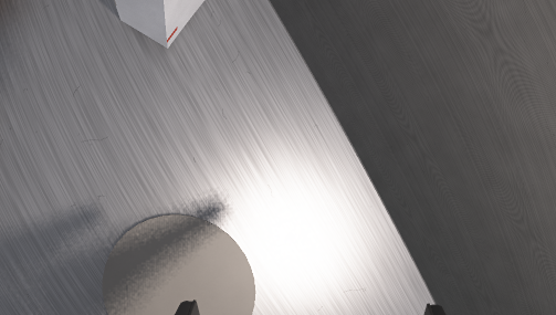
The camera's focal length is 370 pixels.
I wonder if the spot at (201, 60) is further away from the camera than the spot at (484, 269). (Y/N) N
I wonder if the coaster at (174, 275) is further away from the camera than the spot at (503, 159). (Y/N) N
I wonder if the spot at (218, 37) is further away from the camera than the spot at (413, 102). (Y/N) N
Please report the distance between the lens and the spot at (230, 188). In inches, please. Digits only. 8.8
Estimate depth: the spot at (8, 168). In inches, please. Digits only. 7.4
what's the real distance the coaster at (174, 275) to the spot at (413, 102)
In inches, please. Digits only. 19.7
how far away is the spot at (201, 60) from the spot at (230, 188)
In inches, please. Digits only. 3.2
